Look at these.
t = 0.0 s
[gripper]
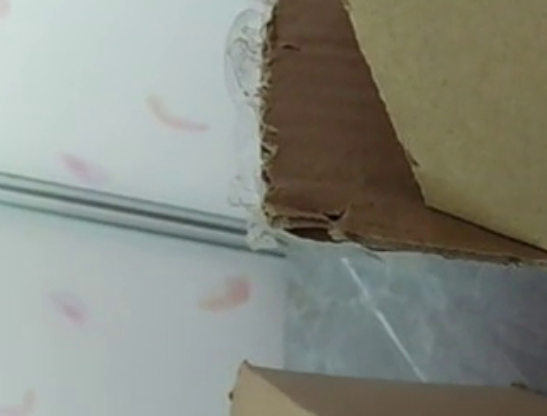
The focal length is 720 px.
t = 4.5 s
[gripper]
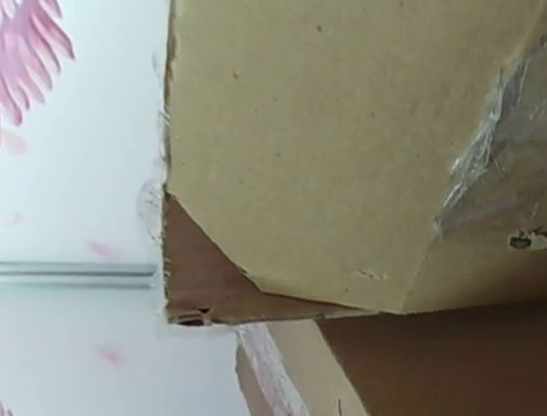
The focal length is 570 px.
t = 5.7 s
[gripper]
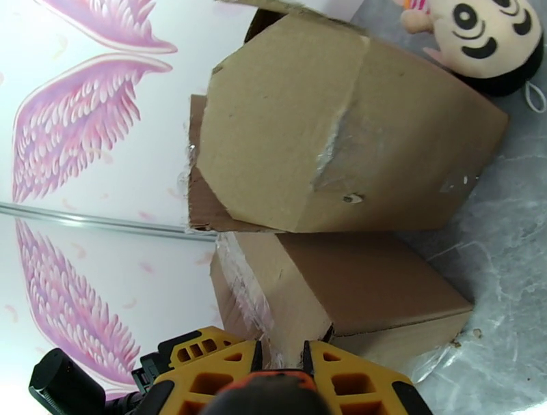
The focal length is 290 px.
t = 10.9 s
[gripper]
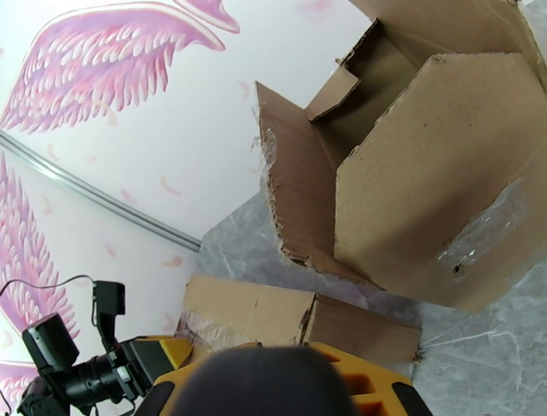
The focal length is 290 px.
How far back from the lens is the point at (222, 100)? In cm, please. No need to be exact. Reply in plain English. It's 50 cm away.
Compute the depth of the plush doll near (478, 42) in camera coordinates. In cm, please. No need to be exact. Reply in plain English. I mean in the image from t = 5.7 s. About 13 cm from the camera.
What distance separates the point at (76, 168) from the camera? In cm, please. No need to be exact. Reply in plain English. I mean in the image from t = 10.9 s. I'd say 67 cm.
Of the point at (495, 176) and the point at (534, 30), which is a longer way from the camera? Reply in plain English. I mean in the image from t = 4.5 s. The point at (495, 176) is deeper.
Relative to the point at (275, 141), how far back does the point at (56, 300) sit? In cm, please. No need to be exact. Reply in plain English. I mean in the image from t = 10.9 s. By about 35 cm.
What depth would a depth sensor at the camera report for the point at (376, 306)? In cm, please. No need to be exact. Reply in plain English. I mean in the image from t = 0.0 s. Roughly 60 cm.
